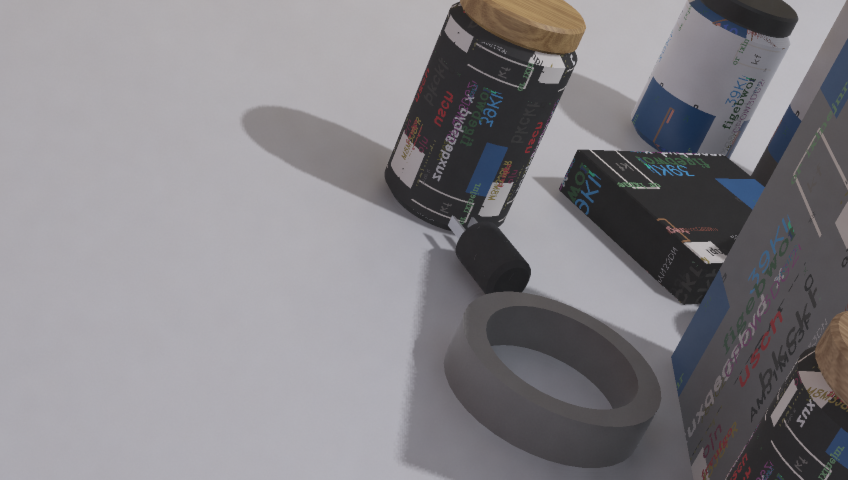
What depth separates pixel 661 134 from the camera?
37.96 inches

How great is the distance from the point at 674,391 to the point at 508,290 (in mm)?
98

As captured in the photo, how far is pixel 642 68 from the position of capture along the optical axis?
1127 mm

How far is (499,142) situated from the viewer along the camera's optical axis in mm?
717

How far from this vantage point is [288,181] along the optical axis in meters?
0.73

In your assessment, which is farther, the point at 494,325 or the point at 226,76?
the point at 226,76

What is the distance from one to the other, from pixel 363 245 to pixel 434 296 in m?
0.05

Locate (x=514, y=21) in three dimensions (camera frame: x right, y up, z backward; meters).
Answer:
(0.046, 0.110, -0.688)

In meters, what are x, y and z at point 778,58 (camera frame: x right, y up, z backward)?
(0.245, 0.125, -0.941)

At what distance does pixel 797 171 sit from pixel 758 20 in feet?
1.02

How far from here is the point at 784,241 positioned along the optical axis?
0.62 metres

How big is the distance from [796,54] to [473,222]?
0.73 metres

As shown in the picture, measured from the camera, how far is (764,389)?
0.58 meters

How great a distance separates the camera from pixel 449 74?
0.71 m

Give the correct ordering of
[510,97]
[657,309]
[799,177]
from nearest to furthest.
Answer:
[799,177] < [510,97] < [657,309]

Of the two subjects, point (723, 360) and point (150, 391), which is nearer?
point (150, 391)

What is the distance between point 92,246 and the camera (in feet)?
2.00
